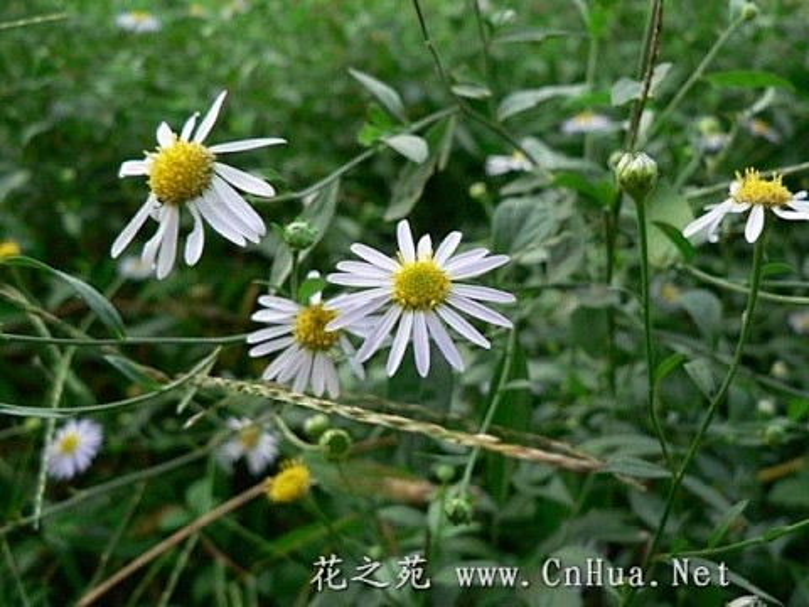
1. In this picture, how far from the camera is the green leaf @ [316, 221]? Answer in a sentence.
It's about 261 mm away.
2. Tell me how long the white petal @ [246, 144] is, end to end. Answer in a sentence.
I'd put the white petal @ [246, 144] at 11 mm.
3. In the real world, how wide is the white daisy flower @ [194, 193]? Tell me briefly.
Something like 28 mm.
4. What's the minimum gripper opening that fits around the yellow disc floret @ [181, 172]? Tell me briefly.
Around 10 mm, I'd say.
